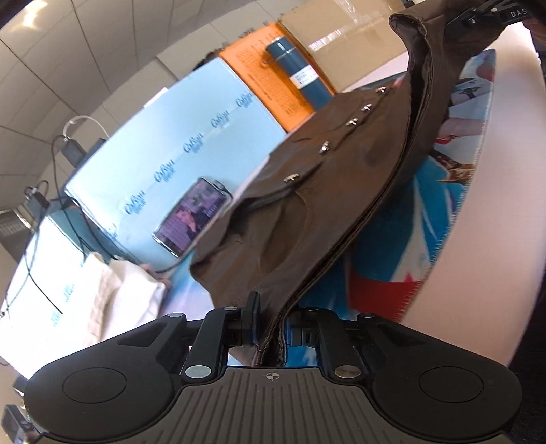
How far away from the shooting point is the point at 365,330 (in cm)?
8.3

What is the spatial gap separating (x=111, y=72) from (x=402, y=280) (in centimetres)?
411.1

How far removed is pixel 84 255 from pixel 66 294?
110 mm

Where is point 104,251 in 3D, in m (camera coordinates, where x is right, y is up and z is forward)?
(-0.357, -0.034, 0.450)

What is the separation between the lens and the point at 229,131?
0.55 meters

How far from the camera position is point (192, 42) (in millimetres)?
3329

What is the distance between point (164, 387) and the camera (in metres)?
0.05

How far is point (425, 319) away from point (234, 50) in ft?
2.30

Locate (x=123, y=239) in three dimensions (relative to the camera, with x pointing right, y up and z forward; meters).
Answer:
(-0.301, -0.008, 0.447)

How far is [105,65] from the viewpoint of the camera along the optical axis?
222.5 cm

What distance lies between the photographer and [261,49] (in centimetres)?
55.3

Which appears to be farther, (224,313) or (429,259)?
(429,259)

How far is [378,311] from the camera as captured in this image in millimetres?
130

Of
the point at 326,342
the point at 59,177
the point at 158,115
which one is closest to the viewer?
the point at 326,342

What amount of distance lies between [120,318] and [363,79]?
31.05 inches

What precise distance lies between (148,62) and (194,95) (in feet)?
13.82

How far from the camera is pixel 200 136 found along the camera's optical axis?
0.52 m

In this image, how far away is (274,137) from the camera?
2.030 feet

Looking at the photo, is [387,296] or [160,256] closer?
[387,296]

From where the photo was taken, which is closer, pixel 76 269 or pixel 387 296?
pixel 387 296

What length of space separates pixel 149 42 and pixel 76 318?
4.07m

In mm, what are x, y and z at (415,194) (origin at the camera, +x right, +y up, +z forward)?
(107, 31, 170)

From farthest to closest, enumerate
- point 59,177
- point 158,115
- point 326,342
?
point 59,177 > point 158,115 > point 326,342
